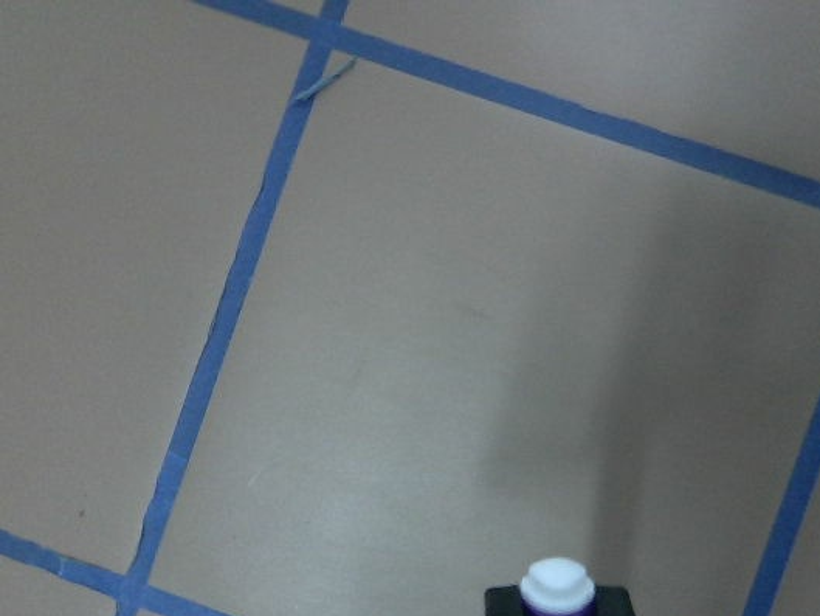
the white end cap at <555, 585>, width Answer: 1.6 centimeters.
